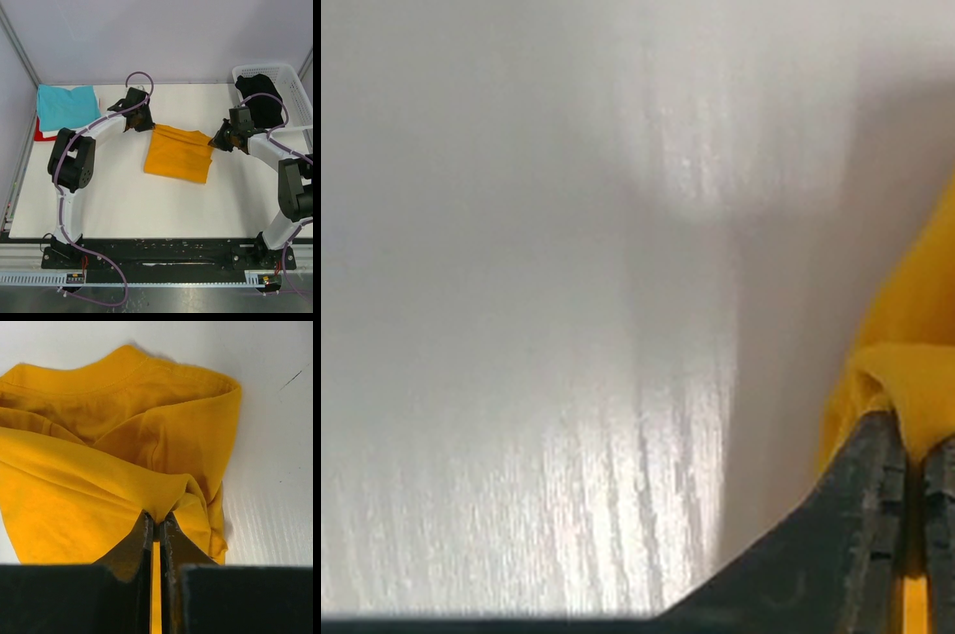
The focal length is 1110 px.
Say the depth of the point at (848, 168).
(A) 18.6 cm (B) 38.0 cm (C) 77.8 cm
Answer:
A
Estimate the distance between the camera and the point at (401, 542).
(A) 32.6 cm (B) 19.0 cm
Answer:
B
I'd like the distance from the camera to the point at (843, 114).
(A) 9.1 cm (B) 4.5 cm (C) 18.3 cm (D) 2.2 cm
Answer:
C
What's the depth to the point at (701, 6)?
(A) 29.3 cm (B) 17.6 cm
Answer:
B
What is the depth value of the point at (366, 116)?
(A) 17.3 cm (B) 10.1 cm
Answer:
A
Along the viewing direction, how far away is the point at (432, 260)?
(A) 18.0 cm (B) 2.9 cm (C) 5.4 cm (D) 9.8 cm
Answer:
A
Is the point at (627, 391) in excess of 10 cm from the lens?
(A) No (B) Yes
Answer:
B
